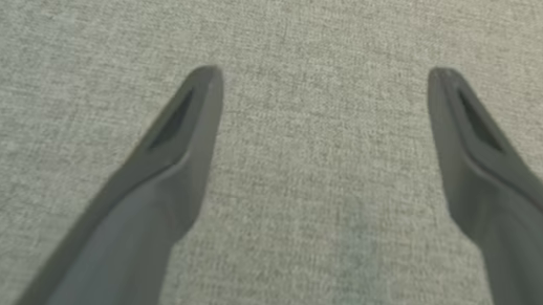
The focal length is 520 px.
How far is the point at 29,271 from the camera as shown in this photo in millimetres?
123

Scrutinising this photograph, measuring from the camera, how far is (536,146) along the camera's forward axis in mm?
154

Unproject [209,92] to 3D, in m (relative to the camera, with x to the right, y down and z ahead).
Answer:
(-0.011, -0.011, 0.095)

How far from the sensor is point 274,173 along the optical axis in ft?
0.459

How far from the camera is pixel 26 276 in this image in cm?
12.3

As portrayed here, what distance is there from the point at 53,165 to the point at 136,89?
1.16 inches

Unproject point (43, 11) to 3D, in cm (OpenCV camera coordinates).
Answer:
(-7.0, -4.4, 15.7)

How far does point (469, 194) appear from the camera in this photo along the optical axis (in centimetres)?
8.2

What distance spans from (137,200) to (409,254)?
0.269ft

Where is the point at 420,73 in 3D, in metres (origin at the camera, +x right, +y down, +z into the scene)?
(0.049, -0.026, 0.162)

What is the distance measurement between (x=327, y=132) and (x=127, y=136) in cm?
5.5

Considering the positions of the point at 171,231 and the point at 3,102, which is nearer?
the point at 171,231

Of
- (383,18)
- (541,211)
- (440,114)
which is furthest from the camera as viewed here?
(383,18)

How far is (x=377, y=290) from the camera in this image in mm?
130

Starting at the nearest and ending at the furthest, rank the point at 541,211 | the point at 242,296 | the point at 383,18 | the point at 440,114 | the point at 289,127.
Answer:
the point at 541,211, the point at 440,114, the point at 242,296, the point at 289,127, the point at 383,18

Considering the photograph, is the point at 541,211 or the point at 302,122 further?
the point at 302,122

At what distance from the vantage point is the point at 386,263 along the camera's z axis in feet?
0.436

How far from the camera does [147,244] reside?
0.251 feet

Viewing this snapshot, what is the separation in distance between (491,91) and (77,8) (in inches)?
5.35

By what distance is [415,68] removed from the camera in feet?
0.535

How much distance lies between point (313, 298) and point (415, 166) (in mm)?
47

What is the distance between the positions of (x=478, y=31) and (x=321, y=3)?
0.192 ft
